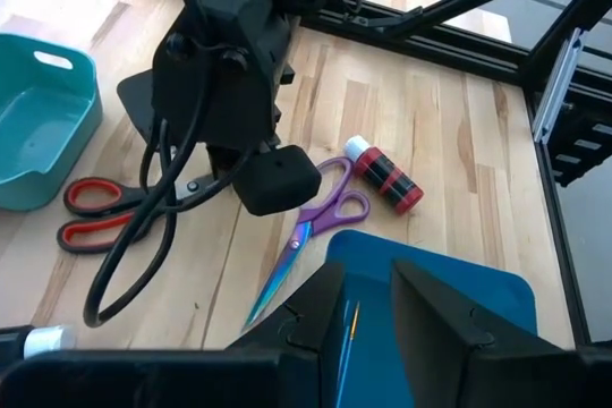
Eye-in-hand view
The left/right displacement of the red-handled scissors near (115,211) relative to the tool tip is 20.8 cm left.
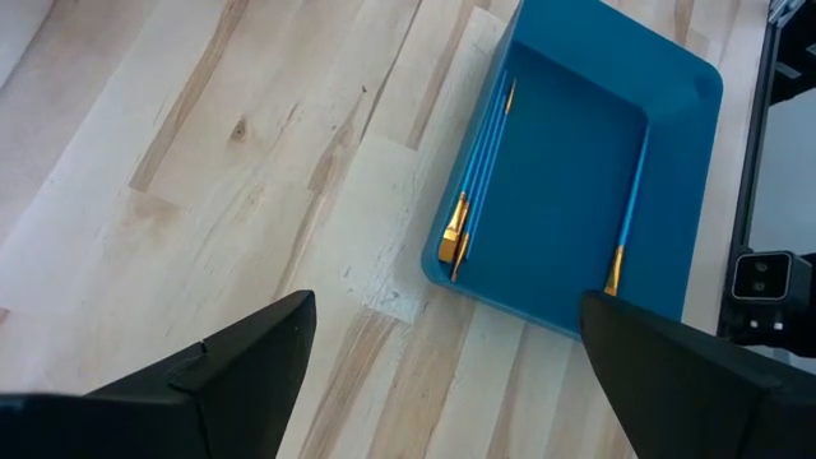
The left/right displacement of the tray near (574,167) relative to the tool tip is 13.4 cm right.
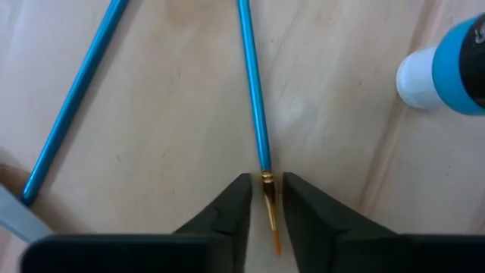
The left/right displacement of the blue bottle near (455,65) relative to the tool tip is 5.0 cm right.
